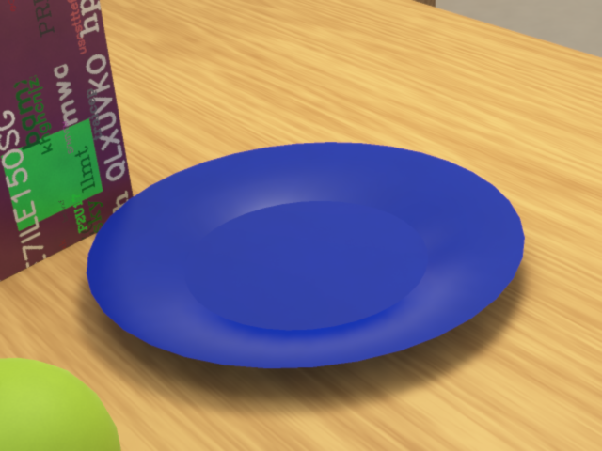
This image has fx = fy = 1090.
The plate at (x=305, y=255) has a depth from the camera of 0.50m.
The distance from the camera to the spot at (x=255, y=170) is 0.56m.
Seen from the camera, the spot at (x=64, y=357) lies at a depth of 0.45m.
